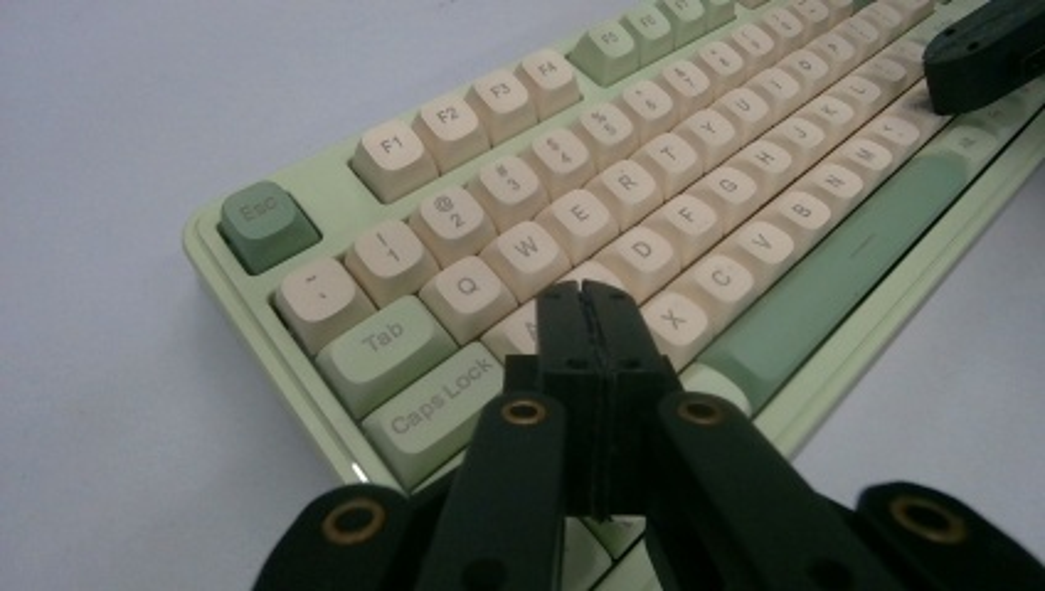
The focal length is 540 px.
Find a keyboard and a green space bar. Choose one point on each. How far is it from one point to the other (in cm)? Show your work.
Keyboard: pixel (706, 158), depth ≈ 16.4 cm
Green space bar: pixel (755, 353), depth ≈ 12.8 cm
Difference across the image ≈ 5.6 cm
Depth difference = 16.4 - 12.8 = 3.6 cm
Distance = √(difference across the image² + depth difference²) = √(5.6² + 3.6²) = 6.7 cm
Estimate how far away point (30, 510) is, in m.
0.125
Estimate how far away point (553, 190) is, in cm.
15.0
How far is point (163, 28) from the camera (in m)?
0.232
